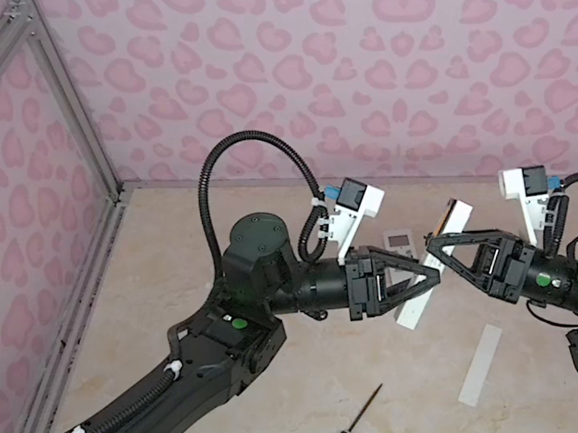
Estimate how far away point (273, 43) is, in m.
1.03
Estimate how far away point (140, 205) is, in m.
1.21
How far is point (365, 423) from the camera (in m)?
0.91
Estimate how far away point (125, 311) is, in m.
1.04
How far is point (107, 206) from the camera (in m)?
1.25
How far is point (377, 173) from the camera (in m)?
1.25
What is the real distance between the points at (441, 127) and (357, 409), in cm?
55.8
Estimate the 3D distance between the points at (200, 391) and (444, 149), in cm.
80.3
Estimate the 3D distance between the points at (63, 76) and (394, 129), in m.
0.59
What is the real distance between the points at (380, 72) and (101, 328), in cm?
65.5
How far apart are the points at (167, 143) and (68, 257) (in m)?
0.28
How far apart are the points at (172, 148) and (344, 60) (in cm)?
39.5
